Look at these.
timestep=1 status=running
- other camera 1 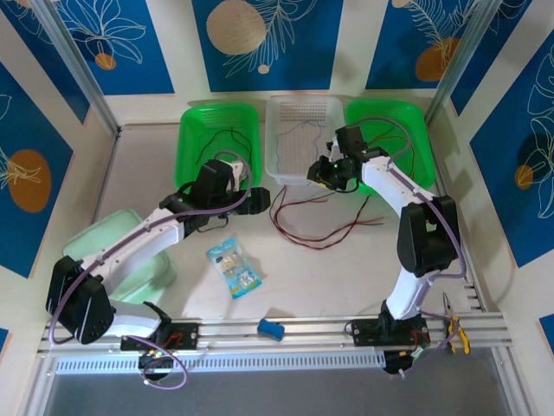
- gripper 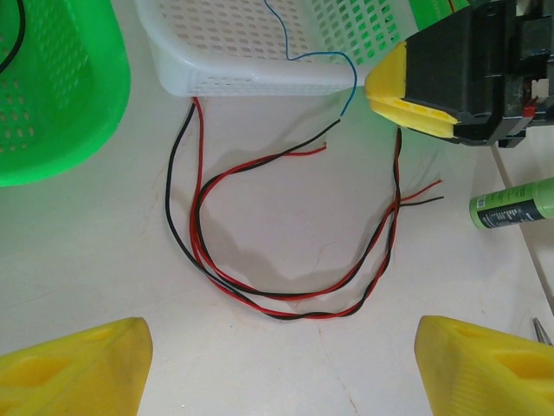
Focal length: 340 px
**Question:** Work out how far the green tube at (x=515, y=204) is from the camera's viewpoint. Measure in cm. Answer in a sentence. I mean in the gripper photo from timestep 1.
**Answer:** By my estimate, the green tube at (x=515, y=204) is 43.7 cm from the camera.

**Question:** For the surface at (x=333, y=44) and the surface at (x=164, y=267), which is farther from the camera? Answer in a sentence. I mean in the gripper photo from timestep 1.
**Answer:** Depth comparison of the surface at (x=333, y=44) and the surface at (x=164, y=267): the farther is the surface at (x=333, y=44).

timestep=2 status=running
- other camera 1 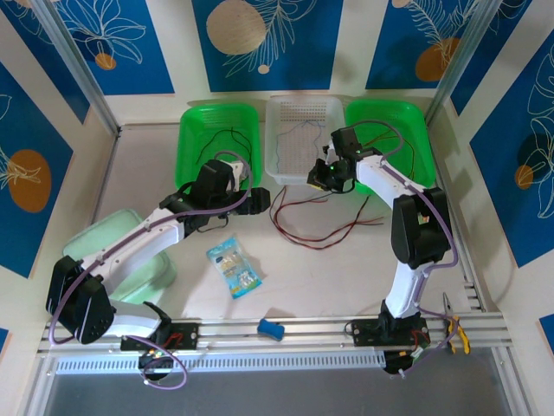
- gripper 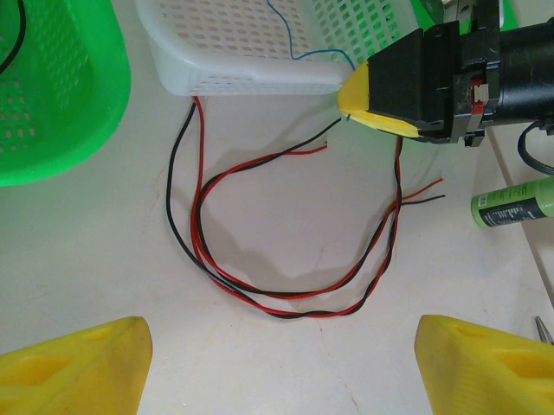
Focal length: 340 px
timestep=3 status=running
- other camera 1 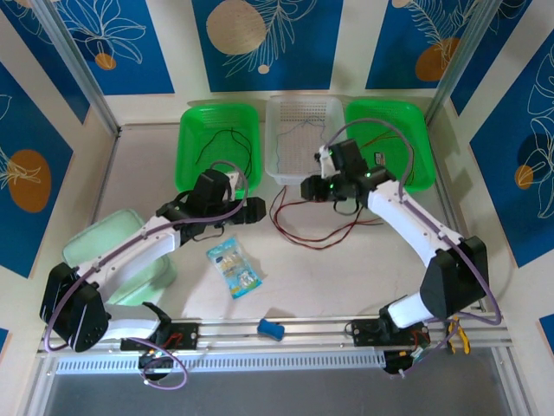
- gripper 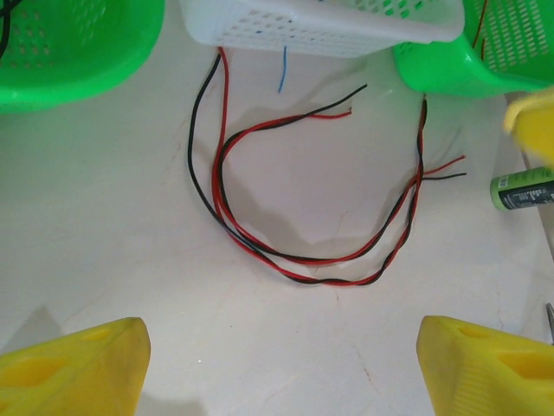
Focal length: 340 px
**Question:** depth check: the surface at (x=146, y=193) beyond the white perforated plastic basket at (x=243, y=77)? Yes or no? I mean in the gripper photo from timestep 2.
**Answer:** yes

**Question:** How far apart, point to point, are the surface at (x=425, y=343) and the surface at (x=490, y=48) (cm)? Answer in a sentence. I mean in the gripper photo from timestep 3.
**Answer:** The 3D distance between the surface at (x=425, y=343) and the surface at (x=490, y=48) comes to 56.6 cm.

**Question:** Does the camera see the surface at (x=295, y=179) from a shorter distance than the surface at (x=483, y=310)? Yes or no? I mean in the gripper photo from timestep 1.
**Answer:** yes

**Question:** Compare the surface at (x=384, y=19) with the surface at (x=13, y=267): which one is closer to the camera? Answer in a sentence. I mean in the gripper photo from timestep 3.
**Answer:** From the camera's viewpoint, the closer of the surface at (x=384, y=19) and the surface at (x=13, y=267) is the surface at (x=13, y=267).

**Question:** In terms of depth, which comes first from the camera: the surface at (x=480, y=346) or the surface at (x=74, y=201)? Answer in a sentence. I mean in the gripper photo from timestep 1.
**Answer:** Between the surface at (x=480, y=346) and the surface at (x=74, y=201), the one more in the foreground is the surface at (x=480, y=346).

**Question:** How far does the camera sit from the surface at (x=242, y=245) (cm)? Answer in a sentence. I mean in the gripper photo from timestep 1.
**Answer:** The photo places the surface at (x=242, y=245) at a depth of 29.7 cm.

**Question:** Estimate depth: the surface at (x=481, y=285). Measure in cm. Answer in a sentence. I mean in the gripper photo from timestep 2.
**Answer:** The estimated depth of the surface at (x=481, y=285) from the camera is 46.0 cm.

